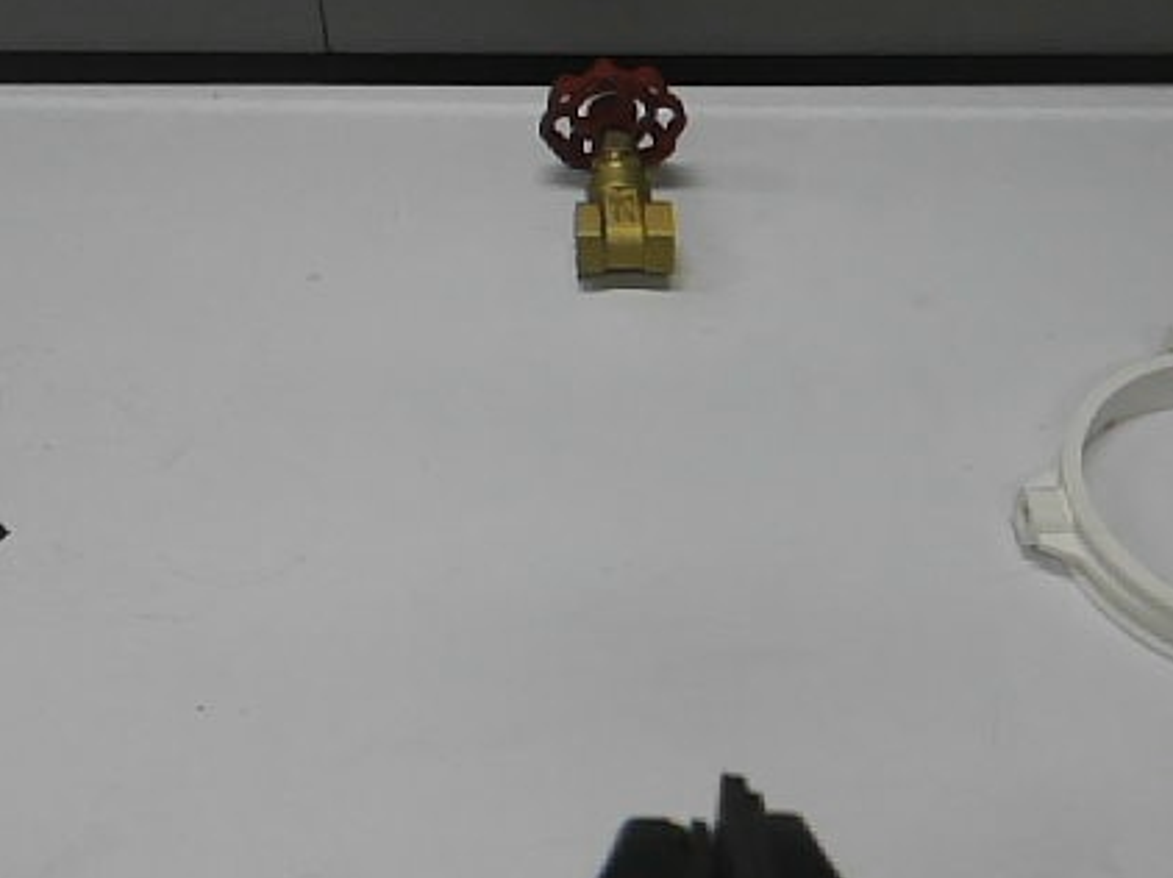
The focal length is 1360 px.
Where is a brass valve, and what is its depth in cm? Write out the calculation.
Location: (615, 120)
Opposite edges: (612, 65), (612, 270)
Size in pixels = 270 - 65 = 205 px
Physical size ~ 7.2 cm
Depth = focal length * physical size / size in pixels = 1360 * 7.2 / 205 = 47.8 cm
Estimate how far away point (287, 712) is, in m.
0.366
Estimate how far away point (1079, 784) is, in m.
0.368
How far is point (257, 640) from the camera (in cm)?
38.0
